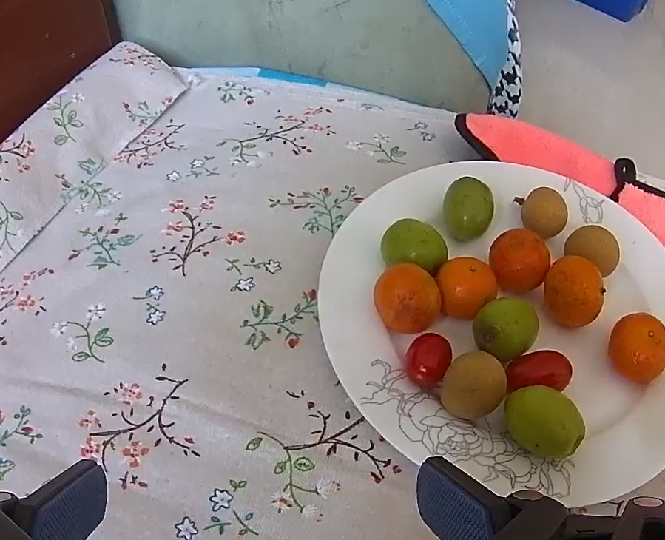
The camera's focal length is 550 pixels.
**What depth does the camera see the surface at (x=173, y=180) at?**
33.7 centimetres

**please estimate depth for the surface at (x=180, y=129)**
38.4 centimetres

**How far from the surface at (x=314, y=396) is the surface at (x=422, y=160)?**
18.9 centimetres

